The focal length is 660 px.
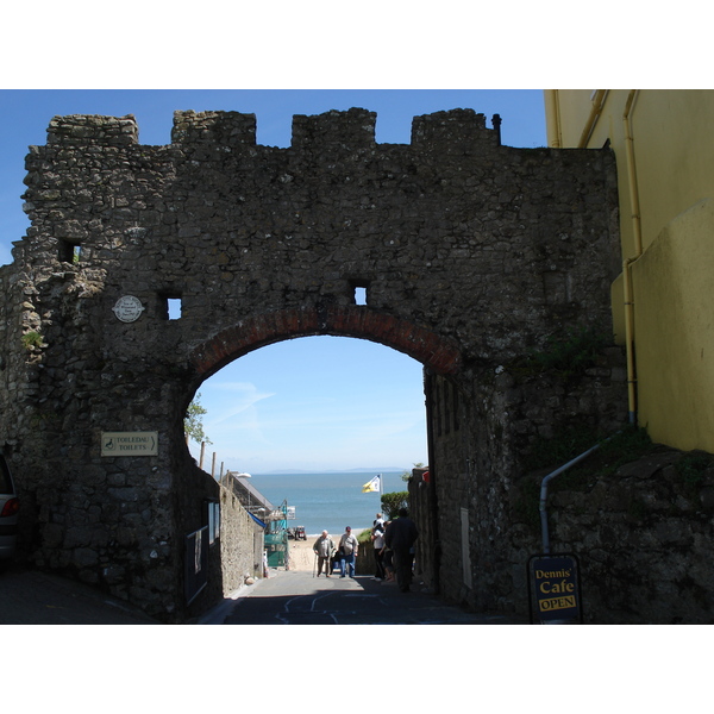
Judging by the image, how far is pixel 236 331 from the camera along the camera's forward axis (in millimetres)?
8500

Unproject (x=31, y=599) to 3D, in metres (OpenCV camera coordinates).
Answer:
(-3.27, 2.43, 6.66)

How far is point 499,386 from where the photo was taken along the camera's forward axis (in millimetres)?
8156

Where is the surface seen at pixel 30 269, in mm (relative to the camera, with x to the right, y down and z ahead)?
(-4228, -1132, 8586)

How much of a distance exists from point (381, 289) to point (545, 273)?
223 centimetres

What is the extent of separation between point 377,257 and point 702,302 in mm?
4003

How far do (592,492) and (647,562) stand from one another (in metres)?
0.90

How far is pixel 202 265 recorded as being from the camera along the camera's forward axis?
28.5 feet

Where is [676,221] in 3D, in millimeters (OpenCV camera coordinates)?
(3229, -1365, 6703)

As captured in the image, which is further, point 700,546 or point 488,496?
point 488,496

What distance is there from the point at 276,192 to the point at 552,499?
17.1 ft

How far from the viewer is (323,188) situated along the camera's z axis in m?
8.91

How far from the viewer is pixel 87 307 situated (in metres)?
8.45

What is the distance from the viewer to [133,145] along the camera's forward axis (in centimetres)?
886

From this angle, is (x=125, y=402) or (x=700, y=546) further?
(x=125, y=402)

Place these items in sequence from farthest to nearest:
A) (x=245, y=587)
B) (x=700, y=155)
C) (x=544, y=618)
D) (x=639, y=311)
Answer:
1. (x=245, y=587)
2. (x=639, y=311)
3. (x=700, y=155)
4. (x=544, y=618)

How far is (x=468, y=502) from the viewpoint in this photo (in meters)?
9.29

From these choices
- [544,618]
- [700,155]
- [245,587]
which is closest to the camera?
[544,618]

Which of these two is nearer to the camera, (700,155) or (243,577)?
(700,155)

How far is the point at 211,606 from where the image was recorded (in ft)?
32.7

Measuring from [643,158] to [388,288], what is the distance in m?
3.51

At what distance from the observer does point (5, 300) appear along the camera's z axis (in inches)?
345

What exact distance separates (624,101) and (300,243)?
15.3 ft
